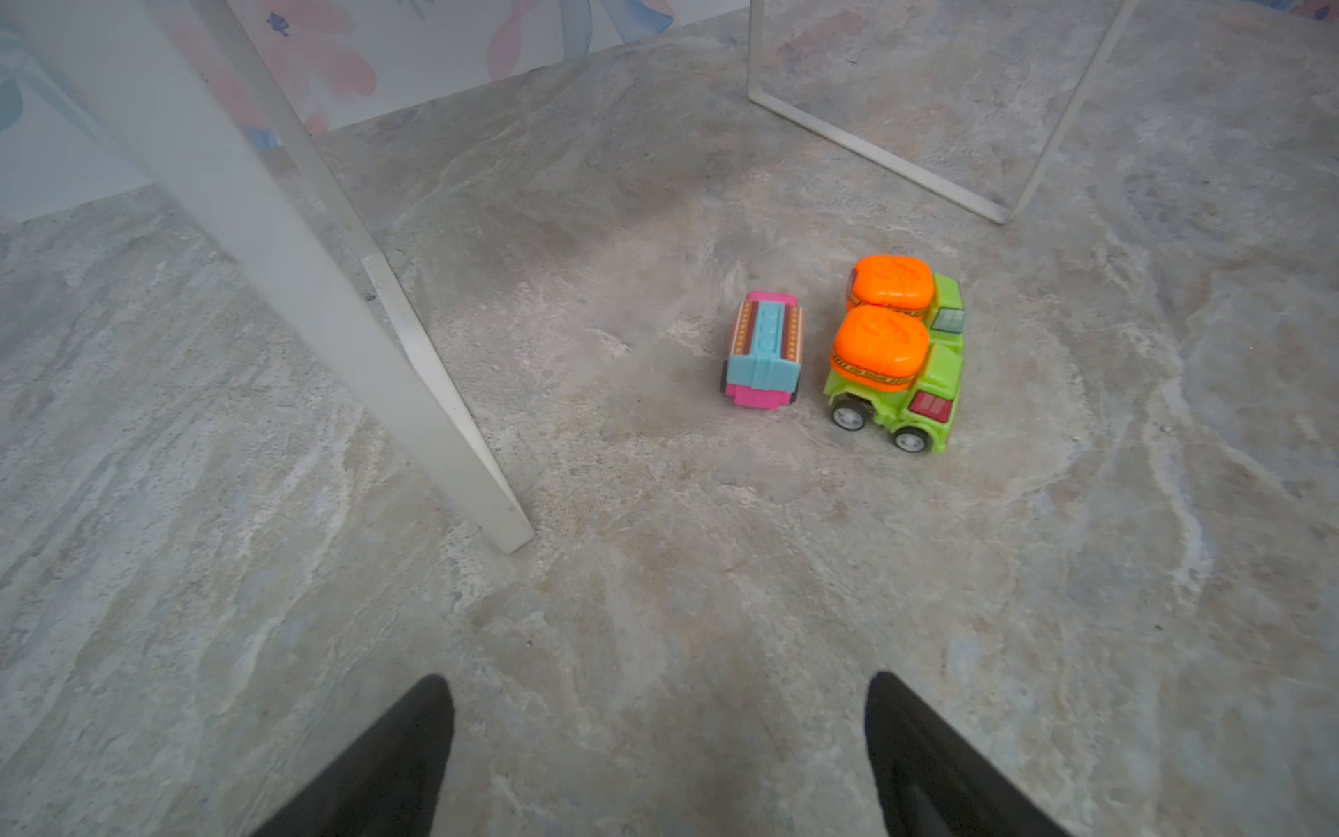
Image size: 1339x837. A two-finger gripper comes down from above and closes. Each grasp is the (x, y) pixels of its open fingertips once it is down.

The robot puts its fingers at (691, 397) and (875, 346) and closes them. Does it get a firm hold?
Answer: No

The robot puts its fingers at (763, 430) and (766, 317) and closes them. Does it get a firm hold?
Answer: Yes

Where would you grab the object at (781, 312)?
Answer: [[725, 314], [790, 445]]

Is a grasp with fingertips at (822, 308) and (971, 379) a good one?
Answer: Yes

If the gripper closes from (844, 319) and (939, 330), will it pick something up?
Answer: No

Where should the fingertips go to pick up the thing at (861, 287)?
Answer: [[817, 351], [960, 397]]

